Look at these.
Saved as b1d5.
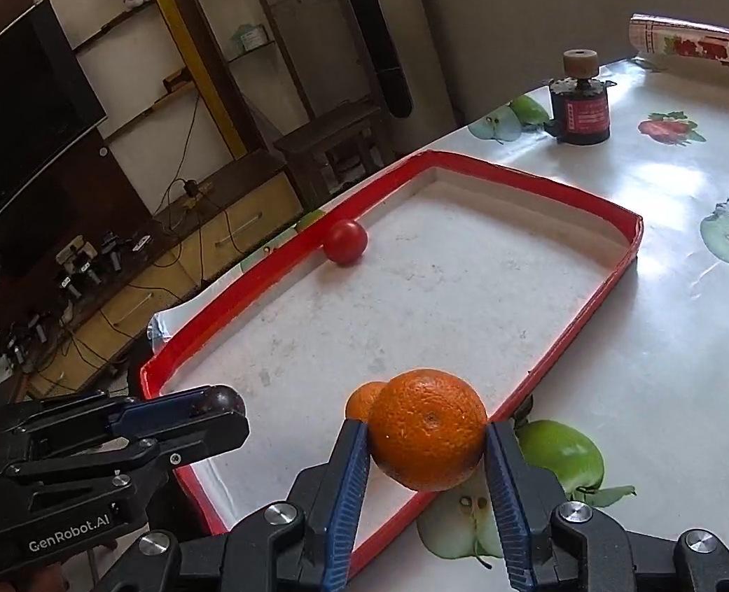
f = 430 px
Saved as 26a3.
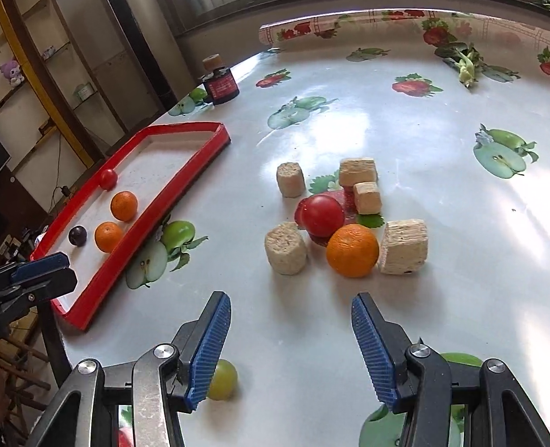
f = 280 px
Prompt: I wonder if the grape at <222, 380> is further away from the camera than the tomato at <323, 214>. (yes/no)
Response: No.

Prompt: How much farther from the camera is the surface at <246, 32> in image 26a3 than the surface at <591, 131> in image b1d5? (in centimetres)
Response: 113.1 cm.

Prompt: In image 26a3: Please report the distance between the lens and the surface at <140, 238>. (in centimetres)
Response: 25.9 cm.

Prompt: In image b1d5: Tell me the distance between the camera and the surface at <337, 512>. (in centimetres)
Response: 7.9 cm.

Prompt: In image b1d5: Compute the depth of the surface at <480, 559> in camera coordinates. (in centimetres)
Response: 16.0 cm.

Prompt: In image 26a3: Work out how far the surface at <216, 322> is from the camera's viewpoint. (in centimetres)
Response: 9.9 cm.

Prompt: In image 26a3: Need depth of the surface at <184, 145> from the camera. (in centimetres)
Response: 39.4 cm.

